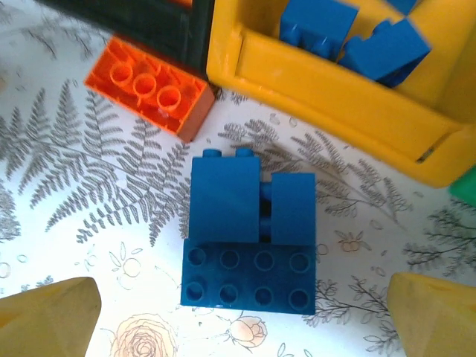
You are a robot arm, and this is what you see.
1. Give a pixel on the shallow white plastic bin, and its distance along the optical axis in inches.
not in the image
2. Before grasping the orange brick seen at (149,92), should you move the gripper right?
no
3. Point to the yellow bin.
(327,104)
